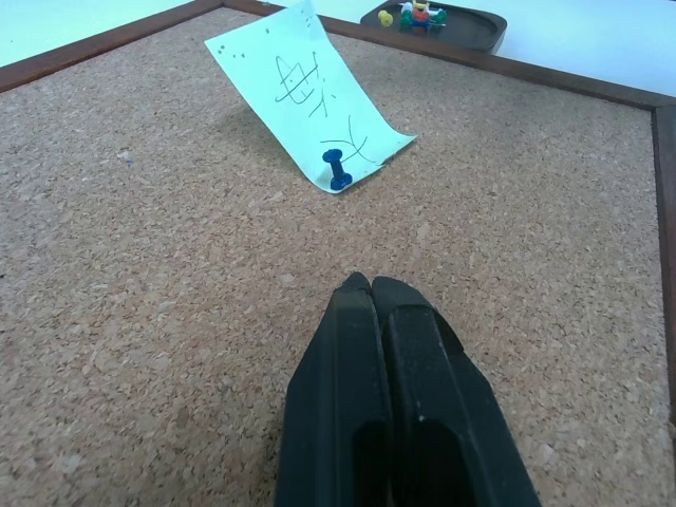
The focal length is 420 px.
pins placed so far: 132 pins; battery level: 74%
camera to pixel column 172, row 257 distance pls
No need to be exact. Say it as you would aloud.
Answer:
Twelve centimetres.
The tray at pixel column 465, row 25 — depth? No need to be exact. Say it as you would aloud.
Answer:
Twenty-eight centimetres.
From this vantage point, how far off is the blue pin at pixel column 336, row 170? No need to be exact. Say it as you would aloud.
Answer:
Fourteen centimetres.
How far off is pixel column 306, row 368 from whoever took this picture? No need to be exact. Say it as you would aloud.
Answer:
Seven centimetres.
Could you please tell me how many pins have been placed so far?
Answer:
So far, 132 pins have been placed.
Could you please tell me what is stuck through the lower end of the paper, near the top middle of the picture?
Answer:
It is a blue push pin.
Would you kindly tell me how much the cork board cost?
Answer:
Sorry, I can't tell its price.
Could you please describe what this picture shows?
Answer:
A dark gripper is held over a wood-framed cork board with a pale blue-green note pinned to it, and a dark tray holding small colourful items sits behind the board.
